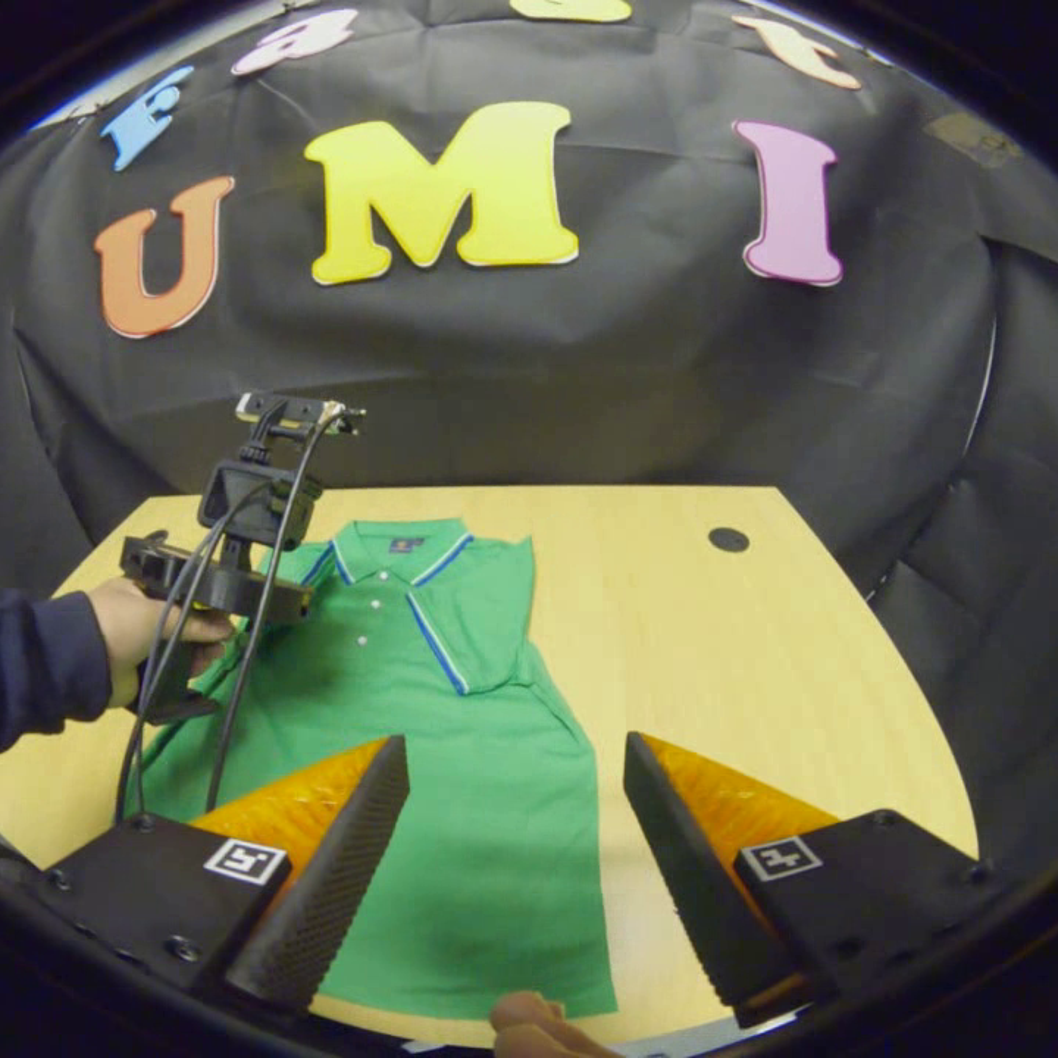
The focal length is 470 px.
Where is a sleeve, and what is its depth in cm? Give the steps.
Position in the image: (472, 604)
Edges: (416, 616), (528, 616)
Size in the image = 528 - 416 = 112 px
Actual size: about 11.2 cm
Distance from the camera = focal length * actual size / size in the image = 470 * 11.2 / 112 = 47.0 cm
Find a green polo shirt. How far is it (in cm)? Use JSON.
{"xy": [407, 663], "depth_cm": 41.3}
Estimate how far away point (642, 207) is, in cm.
43.3
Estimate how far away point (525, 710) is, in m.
0.37
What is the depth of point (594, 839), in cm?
26.4
